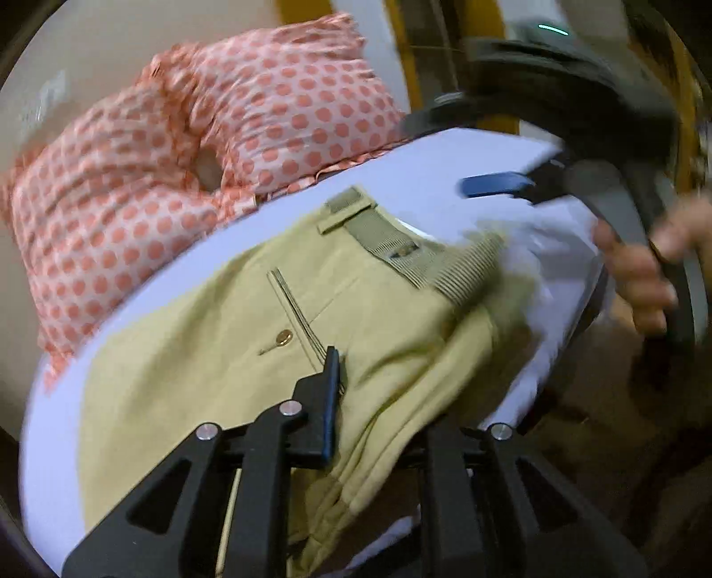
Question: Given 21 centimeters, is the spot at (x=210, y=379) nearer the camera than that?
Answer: Yep

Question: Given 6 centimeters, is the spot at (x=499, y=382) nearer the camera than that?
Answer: Nope

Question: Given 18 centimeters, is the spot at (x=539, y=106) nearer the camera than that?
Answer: Yep

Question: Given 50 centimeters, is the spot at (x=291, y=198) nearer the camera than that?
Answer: Yep

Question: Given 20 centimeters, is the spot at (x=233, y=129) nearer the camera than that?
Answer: Nope

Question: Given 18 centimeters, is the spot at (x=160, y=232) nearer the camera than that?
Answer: Nope

